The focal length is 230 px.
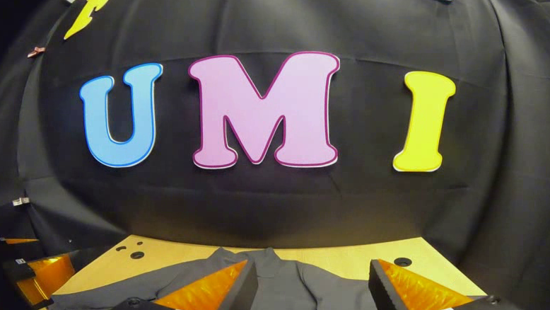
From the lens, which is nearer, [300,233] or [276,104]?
[276,104]

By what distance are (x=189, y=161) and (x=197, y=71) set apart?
0.27 m

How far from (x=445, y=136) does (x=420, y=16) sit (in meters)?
0.43

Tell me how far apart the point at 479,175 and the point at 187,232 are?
3.309 feet

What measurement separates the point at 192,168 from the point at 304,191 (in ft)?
1.02

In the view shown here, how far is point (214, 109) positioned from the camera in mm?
537

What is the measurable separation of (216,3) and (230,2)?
0.04 m

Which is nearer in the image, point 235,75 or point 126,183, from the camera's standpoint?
point 235,75

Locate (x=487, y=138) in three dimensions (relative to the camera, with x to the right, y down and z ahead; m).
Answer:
(0.691, -0.077, 0.498)

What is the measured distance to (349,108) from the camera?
522mm

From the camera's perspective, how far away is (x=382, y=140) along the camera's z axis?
536 millimetres

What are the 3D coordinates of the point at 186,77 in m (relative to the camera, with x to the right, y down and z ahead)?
(-0.235, -0.226, 0.525)

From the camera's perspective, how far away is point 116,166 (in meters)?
0.56

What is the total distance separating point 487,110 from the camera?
47.8 cm

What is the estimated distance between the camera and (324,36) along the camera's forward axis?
19.15 inches

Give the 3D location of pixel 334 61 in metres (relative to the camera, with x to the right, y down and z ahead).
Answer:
(0.135, -0.259, 0.496)

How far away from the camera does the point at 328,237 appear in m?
0.63

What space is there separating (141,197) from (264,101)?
503 millimetres

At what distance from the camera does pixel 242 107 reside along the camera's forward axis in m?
0.53

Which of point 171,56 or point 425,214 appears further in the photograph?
point 425,214

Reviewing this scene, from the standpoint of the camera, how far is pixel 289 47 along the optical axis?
498mm
